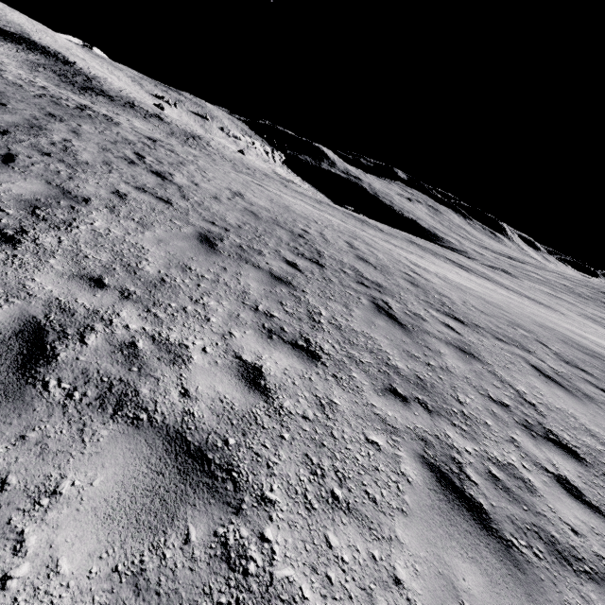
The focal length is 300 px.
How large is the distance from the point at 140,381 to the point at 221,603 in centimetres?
172

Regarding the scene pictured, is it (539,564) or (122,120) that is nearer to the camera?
(539,564)

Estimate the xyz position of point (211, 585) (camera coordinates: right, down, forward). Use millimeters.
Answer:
(-500, 1551, 1657)

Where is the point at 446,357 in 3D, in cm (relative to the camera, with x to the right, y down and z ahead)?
(273, 105, 574)

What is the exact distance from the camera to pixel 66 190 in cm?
577

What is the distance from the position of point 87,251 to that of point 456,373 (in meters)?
6.12

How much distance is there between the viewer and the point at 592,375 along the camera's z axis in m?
8.43

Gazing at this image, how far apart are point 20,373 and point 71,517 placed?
4.11ft

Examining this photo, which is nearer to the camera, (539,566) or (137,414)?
(137,414)

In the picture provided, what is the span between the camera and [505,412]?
4.74 m

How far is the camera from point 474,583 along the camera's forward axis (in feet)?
7.27

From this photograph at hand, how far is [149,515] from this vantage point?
1832 mm

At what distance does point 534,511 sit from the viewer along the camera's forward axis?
3.11 meters

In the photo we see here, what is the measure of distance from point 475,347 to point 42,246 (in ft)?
26.3

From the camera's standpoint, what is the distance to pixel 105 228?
16.6 feet

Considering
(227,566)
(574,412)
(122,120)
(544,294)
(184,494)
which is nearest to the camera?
(227,566)

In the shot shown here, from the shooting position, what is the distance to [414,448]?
10.7ft

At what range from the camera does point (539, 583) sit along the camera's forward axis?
7.93ft

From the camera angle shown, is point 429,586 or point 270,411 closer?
point 429,586

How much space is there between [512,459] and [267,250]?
5.90 metres

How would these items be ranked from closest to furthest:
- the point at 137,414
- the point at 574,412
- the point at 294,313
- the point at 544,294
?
the point at 137,414, the point at 294,313, the point at 574,412, the point at 544,294

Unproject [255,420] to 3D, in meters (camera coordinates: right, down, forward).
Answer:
(-0.43, 1.08, 2.78)

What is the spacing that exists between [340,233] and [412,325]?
8.00m
